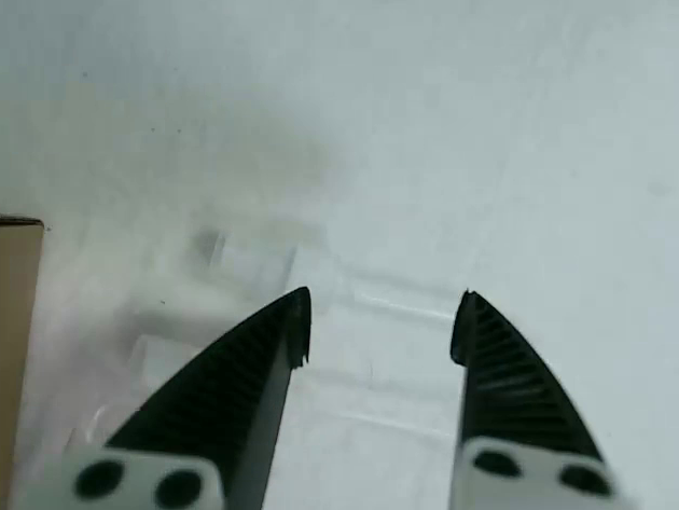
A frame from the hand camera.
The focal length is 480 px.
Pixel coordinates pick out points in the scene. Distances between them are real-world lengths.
[request] Distance of pixel 333,283 relative to pixel 58,176?
[reply] roughly 4.4 inches
[request] Estimate depth: pixel 333,283.
[reply] roughly 8.1 inches
[request] Camera-to-pixel 182,169 range?
[reply] roughly 7.6 inches
[request] Is pixel 98,114 more remote from the camera than pixel 532,194?
[reply] no
[request] What's the distance to pixel 58,176 from the camera position?
[reply] roughly 7.1 inches
[request] Pixel 469,129 closer than 19 inches to the lens?
[reply] yes
